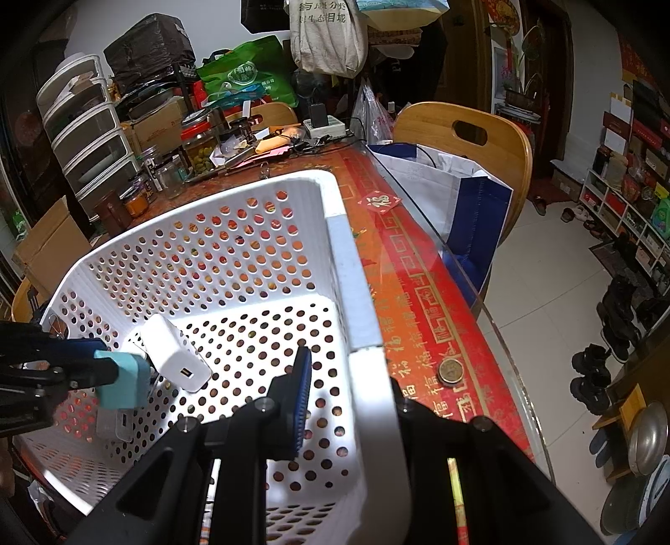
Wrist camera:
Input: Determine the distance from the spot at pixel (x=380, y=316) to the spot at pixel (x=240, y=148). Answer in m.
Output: 0.584
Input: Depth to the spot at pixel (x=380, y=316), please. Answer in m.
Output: 0.227
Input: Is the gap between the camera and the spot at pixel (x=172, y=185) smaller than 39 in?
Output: yep
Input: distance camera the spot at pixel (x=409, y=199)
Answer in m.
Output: 0.351
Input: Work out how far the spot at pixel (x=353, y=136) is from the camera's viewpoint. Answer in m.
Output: 0.588
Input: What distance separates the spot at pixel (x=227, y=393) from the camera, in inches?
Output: 7.3
